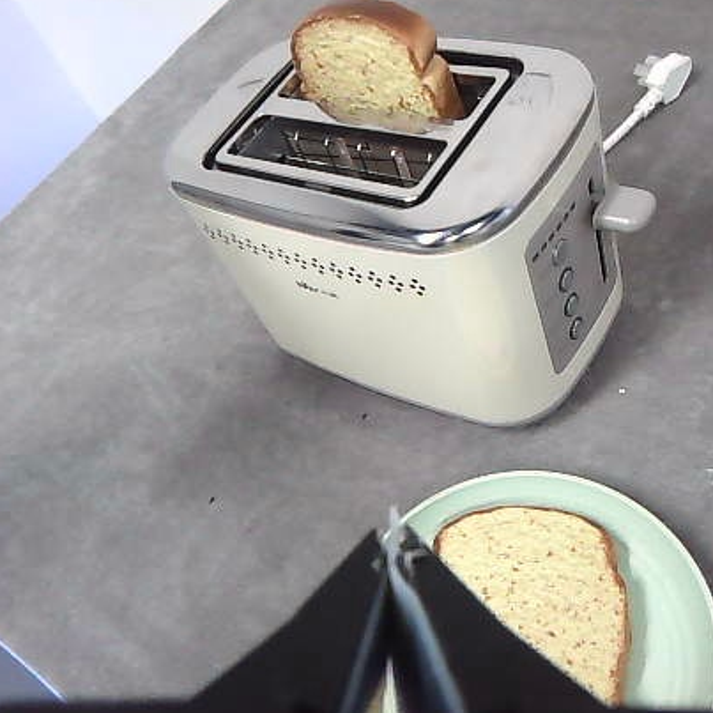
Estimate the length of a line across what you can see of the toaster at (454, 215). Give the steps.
Physical size ≈ 29.3 cm
Edge pixels: (188, 123), (621, 273)
Size in pixels = √((621 − 188)² + (273 − 123)²) = 458 px
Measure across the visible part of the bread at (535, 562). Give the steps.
Physical size ≈ 10.8 cm
Edge pixels: (473, 513), (628, 636)
Size in pixels = √((628 − 473)² + (636 − 513)²) = 198 px
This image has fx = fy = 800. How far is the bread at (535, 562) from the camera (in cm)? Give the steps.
Distance from the camera = focal length × physical size / size in pixels = 800 × 10.8 / 198 = 43.6 cm
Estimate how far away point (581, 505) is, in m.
0.453
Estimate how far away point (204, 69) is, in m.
0.964
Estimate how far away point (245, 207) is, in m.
0.457
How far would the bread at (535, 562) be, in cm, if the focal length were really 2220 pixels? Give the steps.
Distance from the camera = focal length × physical size / size in pixels = 2220 × 10.8 / 198 = 121.1 cm
